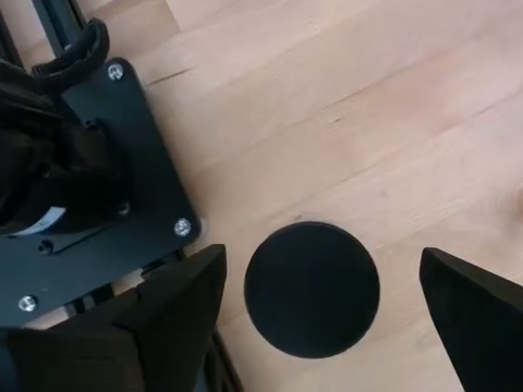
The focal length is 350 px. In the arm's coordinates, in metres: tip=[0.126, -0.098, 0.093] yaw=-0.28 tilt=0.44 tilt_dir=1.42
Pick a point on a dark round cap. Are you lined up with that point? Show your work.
Dark round cap: pixel (311, 282)
Where the gripper would land: (320, 258)
Offset right in the picture ≈ -0.003 m
Offset up in the picture ≈ -0.008 m
Picture right, in the arm's axes = (cos(yaw), sin(yaw)) = (cos(-0.28), sin(-0.28)) = (0.961, -0.276)
Picture up, in the arm's axes = (-sin(yaw), cos(yaw)) = (0.276, 0.961)
Move = offset right × picture right + offset up × picture up = -0.003 × (0.961, -0.276) + (-0.008) × (0.276, 0.961) = (-0.005, -0.007) m
Goal = tip + move = (0.126, -0.098) + (-0.005, -0.007) = (0.121, -0.105) m
Length of the move = √((-0.005)² + (-0.007)²) = 0.009 m
Lined up (within 0.02 m)? 0.009 < 0.02, so yes
